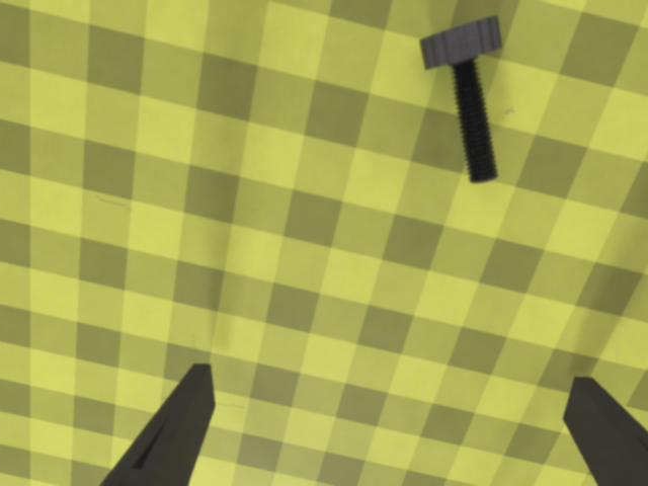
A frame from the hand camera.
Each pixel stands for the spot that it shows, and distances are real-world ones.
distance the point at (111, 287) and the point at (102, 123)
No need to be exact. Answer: Looks like 0.03 meters.
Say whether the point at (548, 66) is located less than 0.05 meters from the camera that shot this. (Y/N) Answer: N
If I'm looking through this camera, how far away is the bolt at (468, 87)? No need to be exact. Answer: Depth: 0.07 meters.
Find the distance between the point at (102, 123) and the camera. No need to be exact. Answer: 0.08 meters, roughly.
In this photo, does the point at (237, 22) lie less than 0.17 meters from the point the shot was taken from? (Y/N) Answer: Y
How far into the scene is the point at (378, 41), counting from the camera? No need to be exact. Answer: About 0.08 meters from the camera.
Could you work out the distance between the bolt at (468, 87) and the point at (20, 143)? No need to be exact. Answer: That's roughly 0.08 meters.
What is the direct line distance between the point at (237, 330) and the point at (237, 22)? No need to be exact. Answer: They're about 0.06 meters apart.
